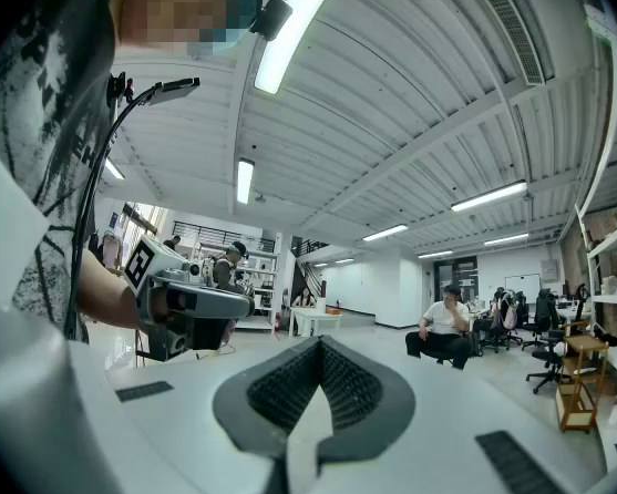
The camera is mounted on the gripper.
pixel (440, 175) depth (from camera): 2.00 metres
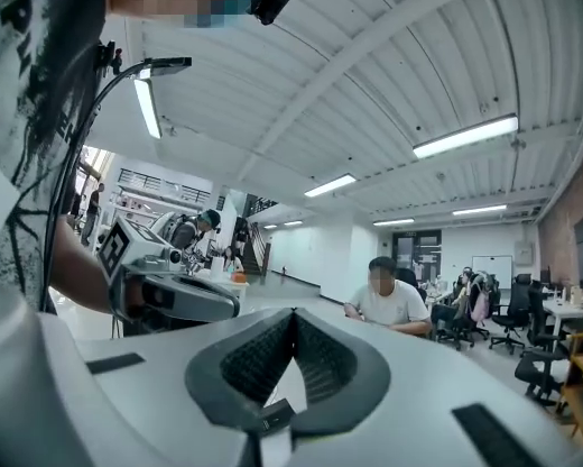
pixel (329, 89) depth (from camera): 1.44 metres
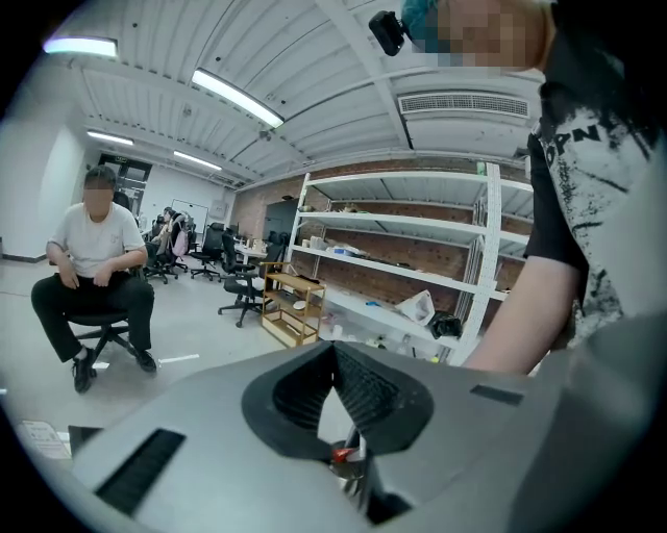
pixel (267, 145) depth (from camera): 2.55 metres
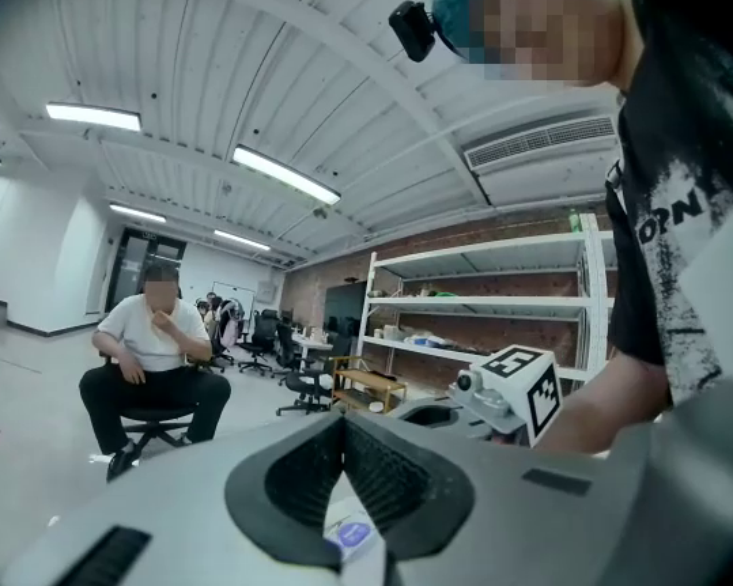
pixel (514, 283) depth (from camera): 1.81 metres
